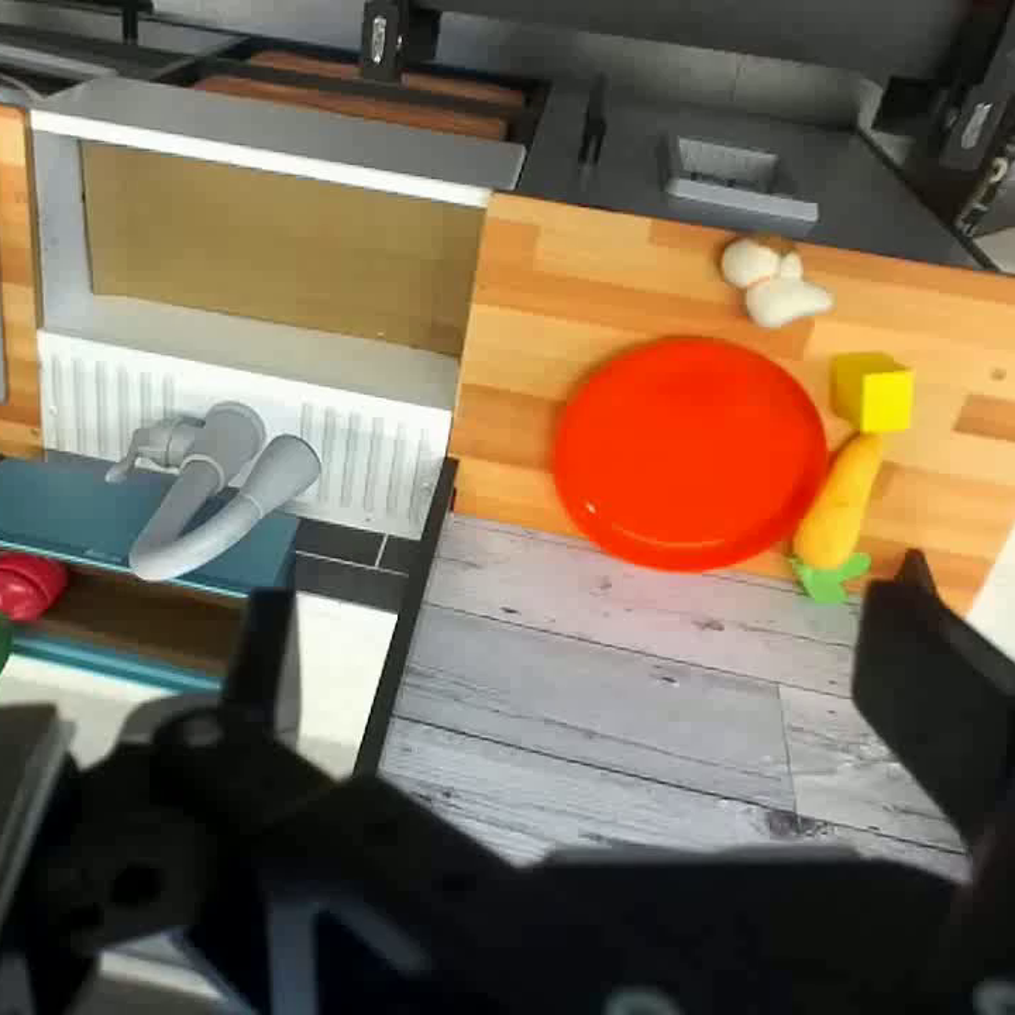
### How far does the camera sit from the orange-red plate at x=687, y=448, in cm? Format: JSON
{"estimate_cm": 73.3}

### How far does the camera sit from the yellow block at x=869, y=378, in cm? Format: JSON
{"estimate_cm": 66.4}

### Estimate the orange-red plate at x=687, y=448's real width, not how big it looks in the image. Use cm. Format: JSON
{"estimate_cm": 18.5}

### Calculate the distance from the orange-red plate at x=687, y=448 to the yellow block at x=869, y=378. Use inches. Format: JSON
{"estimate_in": 5.0}

